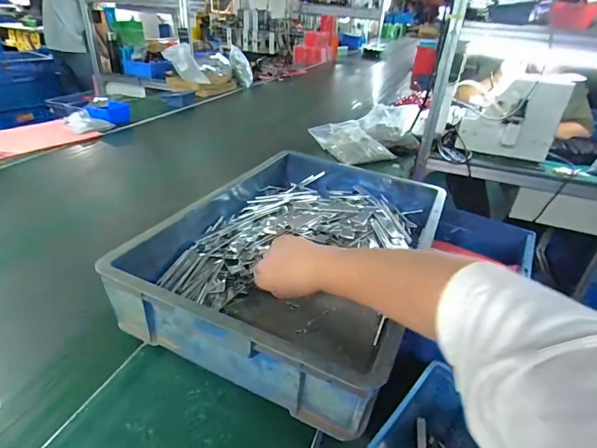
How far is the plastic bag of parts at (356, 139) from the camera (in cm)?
137.9
